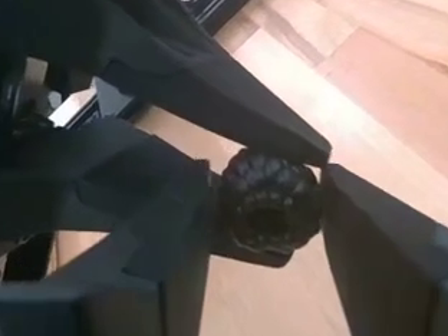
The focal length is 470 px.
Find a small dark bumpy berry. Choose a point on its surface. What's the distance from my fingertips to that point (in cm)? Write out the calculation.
Where the fingertips would meet: at (273, 186), depth ≈ 10.9 cm
Small dark bumpy berry: at (269, 197), depth ≈ 10.6 cm
Forward = object depth - fingertip depth = 10.6 - 10.9 = -0.3 cm
Right of the fingertips ≈ -0.1 cm
Down from the fingertips ≈ 0.2 cm
Straight-line distance = √(forward² + right² + down²) = √((-0.3)² + (-0.1)² + 0.2²) = 0.4 cm
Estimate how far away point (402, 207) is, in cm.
7.9
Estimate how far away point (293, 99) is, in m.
0.321
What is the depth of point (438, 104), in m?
0.248
